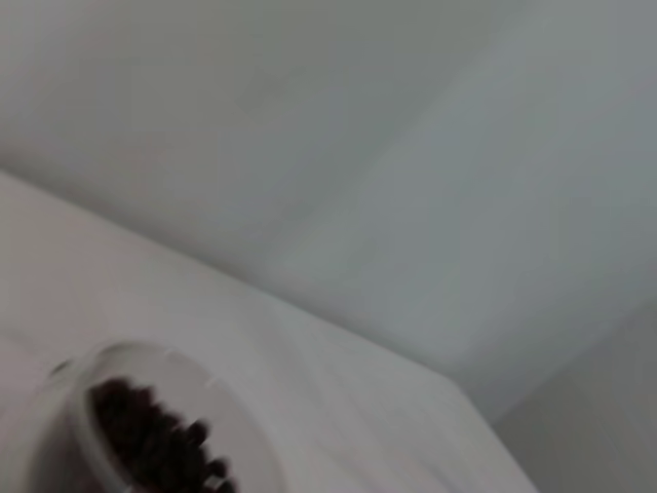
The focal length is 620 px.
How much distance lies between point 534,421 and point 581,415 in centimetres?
7.5

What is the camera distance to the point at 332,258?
64.3 cm

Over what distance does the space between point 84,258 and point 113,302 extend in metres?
0.038

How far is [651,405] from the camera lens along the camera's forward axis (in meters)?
0.962

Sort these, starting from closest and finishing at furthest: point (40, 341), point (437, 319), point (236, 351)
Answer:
1. point (40, 341)
2. point (236, 351)
3. point (437, 319)

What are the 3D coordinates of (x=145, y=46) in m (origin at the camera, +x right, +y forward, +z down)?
(-0.116, 0.414, -0.133)

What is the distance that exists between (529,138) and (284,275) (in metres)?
0.281

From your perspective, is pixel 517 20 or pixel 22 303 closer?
pixel 22 303

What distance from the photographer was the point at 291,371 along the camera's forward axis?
0.526 m

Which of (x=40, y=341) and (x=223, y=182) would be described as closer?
(x=40, y=341)

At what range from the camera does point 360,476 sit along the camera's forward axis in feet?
1.592

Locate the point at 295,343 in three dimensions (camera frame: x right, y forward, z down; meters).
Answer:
(-0.024, 0.574, 0.087)

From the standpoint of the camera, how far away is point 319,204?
1.919 feet

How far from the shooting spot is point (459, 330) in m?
0.835

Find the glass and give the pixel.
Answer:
(153,432)

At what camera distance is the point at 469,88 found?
552mm

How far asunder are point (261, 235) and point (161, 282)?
0.440 ft

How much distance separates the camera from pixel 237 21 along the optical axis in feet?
1.395
